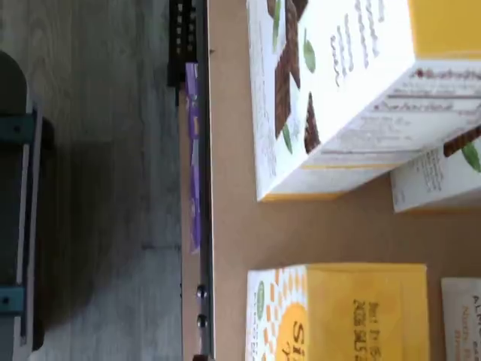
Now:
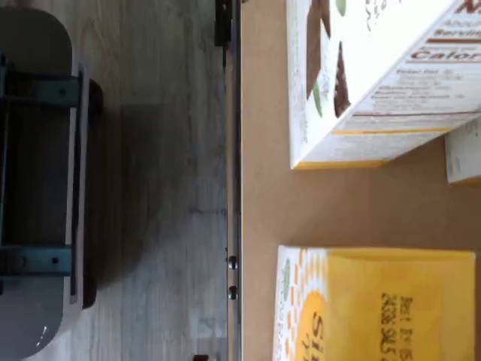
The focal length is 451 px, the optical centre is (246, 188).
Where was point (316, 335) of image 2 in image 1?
[296, 341]
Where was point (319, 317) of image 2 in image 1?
[300, 324]
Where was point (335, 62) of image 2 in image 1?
[305, 109]
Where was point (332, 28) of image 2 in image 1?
[301, 81]
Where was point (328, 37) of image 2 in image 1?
[298, 87]
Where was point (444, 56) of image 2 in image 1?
[398, 107]
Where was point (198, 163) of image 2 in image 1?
[151, 199]
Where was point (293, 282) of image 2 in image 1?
[269, 300]
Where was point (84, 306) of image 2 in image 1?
[34, 348]
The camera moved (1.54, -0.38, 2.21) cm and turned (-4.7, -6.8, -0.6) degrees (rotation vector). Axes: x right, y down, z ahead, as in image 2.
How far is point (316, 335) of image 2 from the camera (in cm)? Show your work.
Same point in image 1: (296, 341)
Lens distortion: small
Corrected for the turn = (296, 341) rotated by (4.7, 6.8, 0.6) degrees = (348, 304)
Shift in x = 348 - 316 = 32 px
Pixels from centre = 348 - 246 = 102 px
Depth = (focal length * move right - pixels from centre * move ahead) / shift = (451 * 1.54 - 102 * 2.21) / 32 = (694.54 - 225.42) / 32 = 469.12 / 32 = 14.7 cm
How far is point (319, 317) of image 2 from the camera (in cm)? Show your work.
Same point in image 1: (300, 324)
Lens distortion: small
Corrected for the turn = (300, 324) rotated by (4.7, 6.8, 0.6) degrees = (352, 288)
Shift in x = 352 - 319 = 33 px
Pixels from centre = 352 - 246 = 106 px
Depth = (focal length * move right - pixels from centre * move ahead) / shift = (451 * 1.54 - 106 * 2.21) / 33 = (694.54 - 234.26) / 33 = 460.28 / 33 = 13.9 cm
